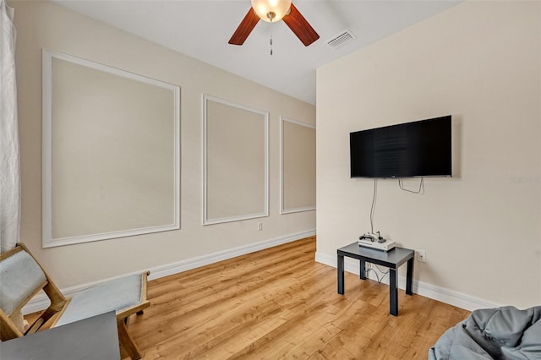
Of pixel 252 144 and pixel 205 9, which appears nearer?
pixel 205 9

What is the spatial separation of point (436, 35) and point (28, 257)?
3975 millimetres

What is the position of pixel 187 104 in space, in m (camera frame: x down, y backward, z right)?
(-1.00, -3.10, -1.10)

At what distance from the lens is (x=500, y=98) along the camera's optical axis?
199cm

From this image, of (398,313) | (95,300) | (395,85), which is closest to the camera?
(95,300)

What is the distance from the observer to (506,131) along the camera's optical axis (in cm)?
196

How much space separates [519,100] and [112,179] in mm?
3816

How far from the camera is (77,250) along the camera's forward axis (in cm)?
232

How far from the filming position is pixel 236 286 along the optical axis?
8.55 ft

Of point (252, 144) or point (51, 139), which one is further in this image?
point (252, 144)

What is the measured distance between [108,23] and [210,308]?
310 cm

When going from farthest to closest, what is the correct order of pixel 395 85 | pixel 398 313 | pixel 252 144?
pixel 252 144
pixel 395 85
pixel 398 313

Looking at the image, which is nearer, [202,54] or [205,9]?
[205,9]

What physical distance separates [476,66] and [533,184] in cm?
111

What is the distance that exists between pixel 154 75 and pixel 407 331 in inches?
142

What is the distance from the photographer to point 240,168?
12.2 ft

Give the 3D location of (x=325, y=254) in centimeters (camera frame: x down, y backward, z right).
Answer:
(104, -327, 76)

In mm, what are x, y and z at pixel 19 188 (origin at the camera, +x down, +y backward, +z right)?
(74, -1952, -2081)

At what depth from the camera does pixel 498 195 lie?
6.56 feet

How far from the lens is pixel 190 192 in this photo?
3.14 meters

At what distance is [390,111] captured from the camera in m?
2.63

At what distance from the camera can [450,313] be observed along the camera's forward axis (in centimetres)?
205

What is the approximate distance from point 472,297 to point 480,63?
6.83ft
